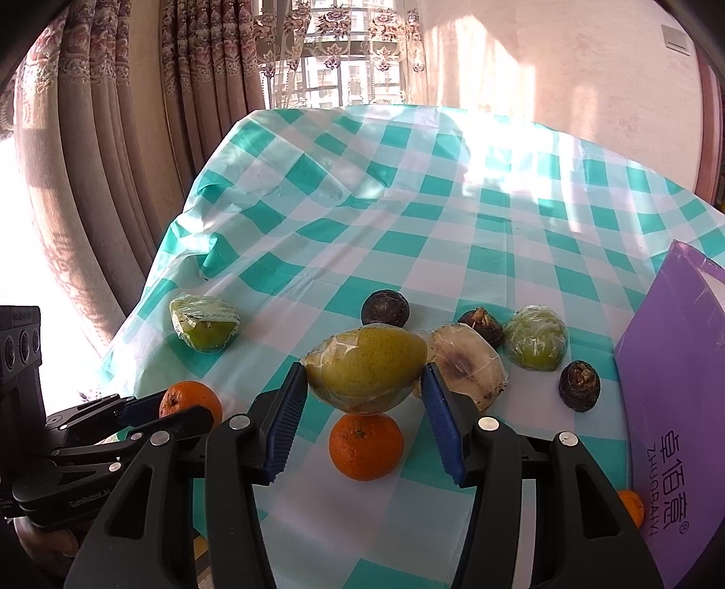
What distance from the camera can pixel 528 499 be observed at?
0.112m

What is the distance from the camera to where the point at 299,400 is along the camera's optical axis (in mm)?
105

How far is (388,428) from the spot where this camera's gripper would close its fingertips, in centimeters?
3.3

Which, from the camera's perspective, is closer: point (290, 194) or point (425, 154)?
point (290, 194)

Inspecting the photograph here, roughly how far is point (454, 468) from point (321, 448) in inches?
4.30

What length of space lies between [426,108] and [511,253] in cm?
40.1

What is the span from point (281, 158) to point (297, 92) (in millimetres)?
900

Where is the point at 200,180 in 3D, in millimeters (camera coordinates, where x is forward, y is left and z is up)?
(342, 248, 183)

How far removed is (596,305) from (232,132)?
55.5 cm

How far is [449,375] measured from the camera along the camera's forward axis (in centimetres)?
15.6

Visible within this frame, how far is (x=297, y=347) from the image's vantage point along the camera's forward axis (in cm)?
22.0

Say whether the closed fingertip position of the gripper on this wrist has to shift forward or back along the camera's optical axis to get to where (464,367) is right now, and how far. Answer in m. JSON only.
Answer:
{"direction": "forward", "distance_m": 0.030}

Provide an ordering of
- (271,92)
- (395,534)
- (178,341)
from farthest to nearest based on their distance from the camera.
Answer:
(271,92), (178,341), (395,534)

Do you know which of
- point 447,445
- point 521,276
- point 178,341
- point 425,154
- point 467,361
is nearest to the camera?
point 447,445

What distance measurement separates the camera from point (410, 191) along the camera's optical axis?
48.4 cm

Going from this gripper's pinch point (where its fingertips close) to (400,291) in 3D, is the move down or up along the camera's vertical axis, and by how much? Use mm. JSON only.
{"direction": "up", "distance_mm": 46}

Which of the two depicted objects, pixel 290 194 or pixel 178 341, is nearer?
pixel 178 341

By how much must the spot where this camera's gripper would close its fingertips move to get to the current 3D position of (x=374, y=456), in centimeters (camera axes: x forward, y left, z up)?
(-0.5, -0.4, -4.1)

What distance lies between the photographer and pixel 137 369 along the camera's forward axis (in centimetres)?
17.2

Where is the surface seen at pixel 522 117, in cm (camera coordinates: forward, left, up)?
(80.2, -63.2, 73.2)

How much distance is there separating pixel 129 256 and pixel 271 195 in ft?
1.053

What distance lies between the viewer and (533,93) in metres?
0.692

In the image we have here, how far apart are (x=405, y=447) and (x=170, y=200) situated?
956 millimetres

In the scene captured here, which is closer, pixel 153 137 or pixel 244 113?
pixel 153 137

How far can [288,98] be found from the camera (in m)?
0.941

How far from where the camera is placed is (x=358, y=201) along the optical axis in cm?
45.6

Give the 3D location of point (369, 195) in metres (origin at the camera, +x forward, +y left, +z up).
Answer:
(0.474, -0.008, 0.188)
